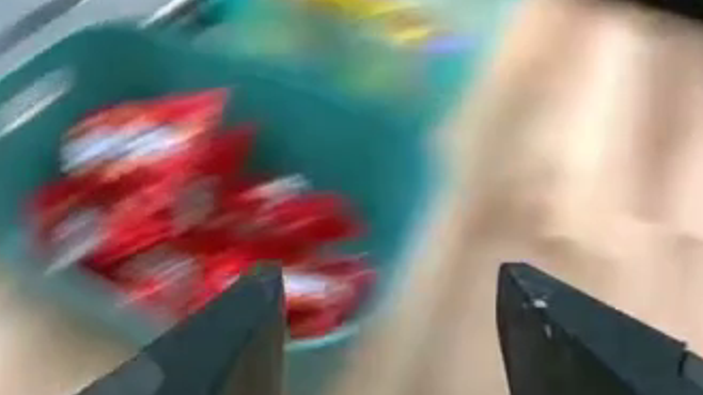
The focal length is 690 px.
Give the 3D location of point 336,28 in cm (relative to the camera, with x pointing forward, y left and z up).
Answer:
(42.9, 1.0, 10.6)

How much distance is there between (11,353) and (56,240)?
57 mm

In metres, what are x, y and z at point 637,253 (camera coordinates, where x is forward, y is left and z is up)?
(0.405, -0.164, -0.032)

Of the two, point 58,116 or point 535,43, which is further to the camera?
point 535,43

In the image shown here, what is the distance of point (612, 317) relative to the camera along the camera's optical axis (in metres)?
0.09

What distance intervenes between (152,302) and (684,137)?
0.38 meters

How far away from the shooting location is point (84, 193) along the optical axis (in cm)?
33.7

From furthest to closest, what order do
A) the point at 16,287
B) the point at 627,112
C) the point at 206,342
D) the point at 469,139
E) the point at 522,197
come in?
the point at 627,112, the point at 469,139, the point at 522,197, the point at 16,287, the point at 206,342

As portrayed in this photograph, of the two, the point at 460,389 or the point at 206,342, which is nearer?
the point at 206,342

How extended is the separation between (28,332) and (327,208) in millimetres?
150

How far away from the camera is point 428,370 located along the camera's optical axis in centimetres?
33.2

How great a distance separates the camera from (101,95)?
0.37m

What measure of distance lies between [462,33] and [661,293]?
23.2 cm

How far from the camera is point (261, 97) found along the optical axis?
1.188 feet

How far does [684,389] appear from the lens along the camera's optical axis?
0.222 feet

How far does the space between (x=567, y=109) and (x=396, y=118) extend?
0.20m

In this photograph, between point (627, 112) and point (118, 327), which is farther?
point (627, 112)

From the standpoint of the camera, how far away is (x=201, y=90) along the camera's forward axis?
371 millimetres

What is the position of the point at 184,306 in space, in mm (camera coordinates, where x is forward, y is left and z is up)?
(312, 76, -49)

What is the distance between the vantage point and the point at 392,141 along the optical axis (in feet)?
1.13

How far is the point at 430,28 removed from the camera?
500mm

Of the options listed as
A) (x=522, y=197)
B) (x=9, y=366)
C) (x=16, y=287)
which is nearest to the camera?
(x=9, y=366)

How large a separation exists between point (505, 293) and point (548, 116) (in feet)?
1.32
